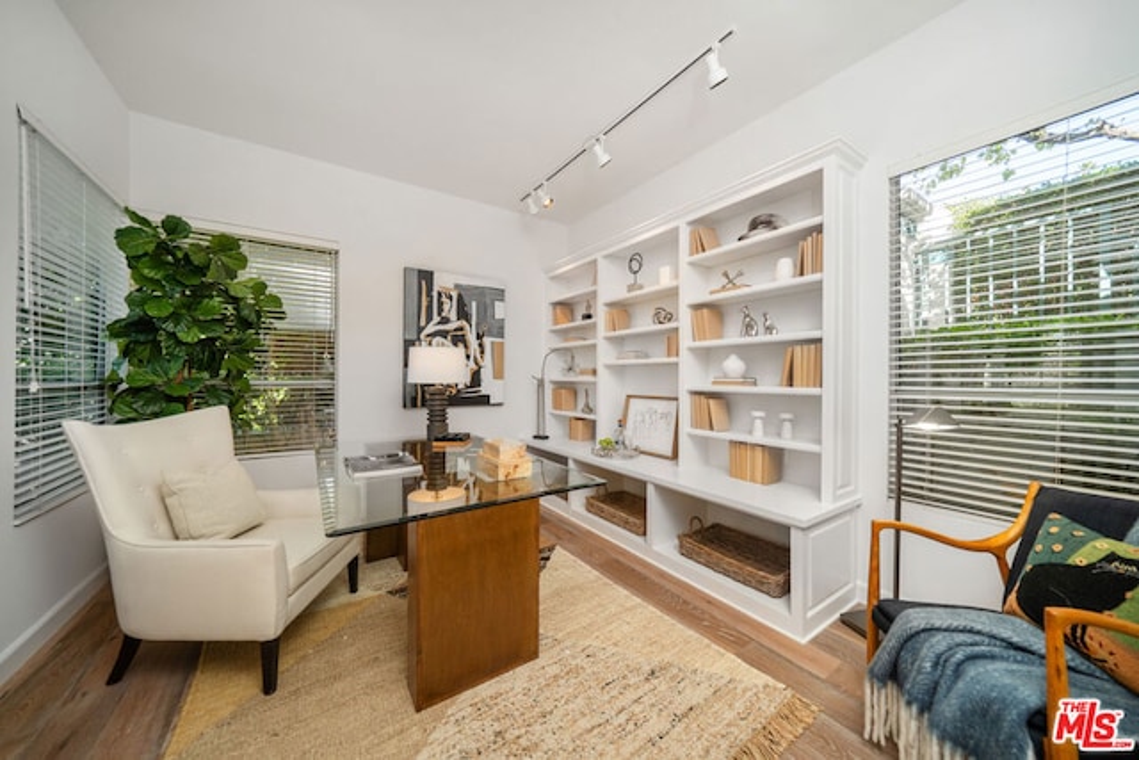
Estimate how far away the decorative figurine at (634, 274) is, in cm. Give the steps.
Edges: (635, 251), (634, 291)
Physical span: about 32.9 cm
Apparent span = sqrt((635 - 634)^2 + (291 - 251)^2) = 40 px
Focal length: about 410 px
Depth = focal length * physical span / apparent span = 410 * 32.9 / 40 = 337.2 cm
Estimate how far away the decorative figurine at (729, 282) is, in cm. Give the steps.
Edges: (709, 292), (749, 284)
Physical span: about 26.2 cm
Apparent span = sqrt((749 - 709)^2 + (292 - 284)^2) = 41 px
Depth = focal length * physical span / apparent span = 410 * 26.2 / 41 = 262.0 cm
